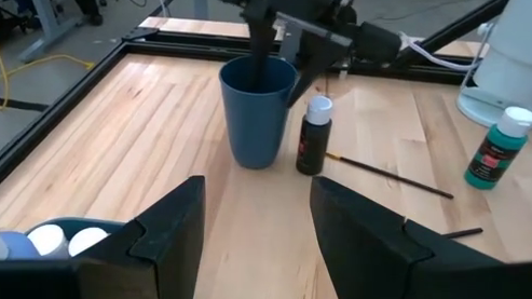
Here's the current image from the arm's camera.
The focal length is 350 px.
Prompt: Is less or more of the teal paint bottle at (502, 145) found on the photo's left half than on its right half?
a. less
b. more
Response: a

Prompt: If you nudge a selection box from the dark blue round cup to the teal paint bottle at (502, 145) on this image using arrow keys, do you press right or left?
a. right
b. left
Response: a

